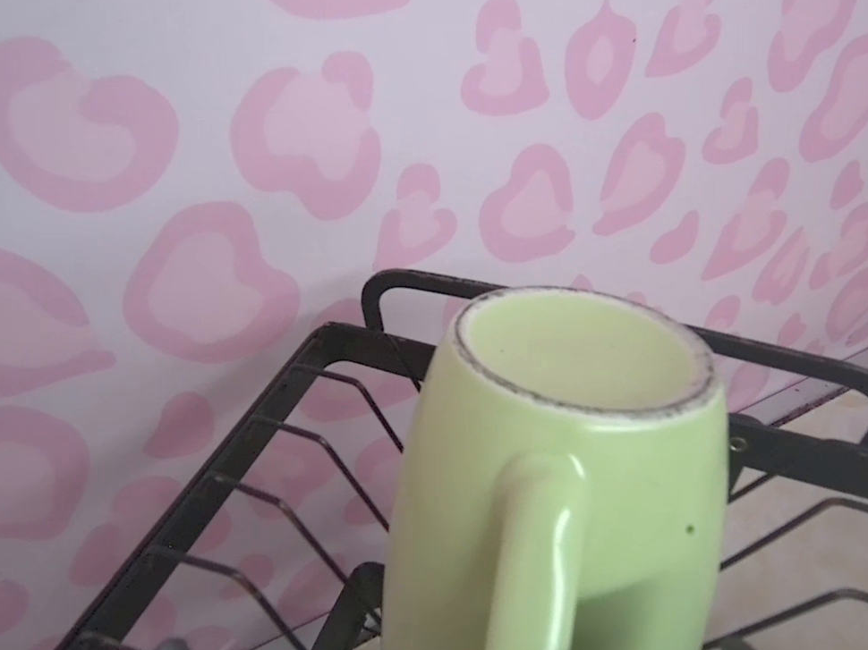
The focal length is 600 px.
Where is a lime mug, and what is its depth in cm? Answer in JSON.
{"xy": [548, 538], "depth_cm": 10.2}
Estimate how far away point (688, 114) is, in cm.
32.6
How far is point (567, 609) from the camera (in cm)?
10.1
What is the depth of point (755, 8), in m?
0.308
